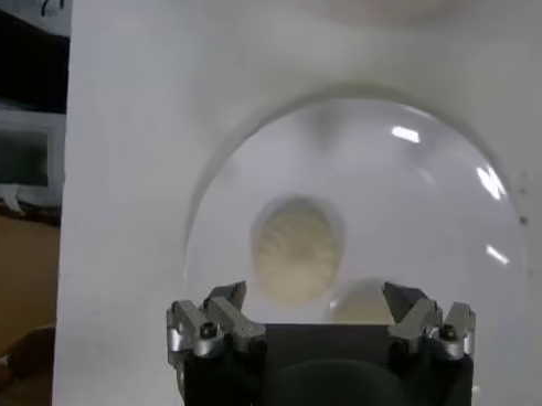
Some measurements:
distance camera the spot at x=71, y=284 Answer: 0.335 m
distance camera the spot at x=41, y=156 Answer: 0.832 m
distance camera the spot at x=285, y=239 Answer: 0.327 m
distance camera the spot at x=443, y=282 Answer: 0.326 m
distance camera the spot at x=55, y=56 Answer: 0.743 m
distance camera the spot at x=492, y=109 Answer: 0.327 m
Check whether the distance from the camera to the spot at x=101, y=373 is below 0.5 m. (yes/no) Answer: Yes
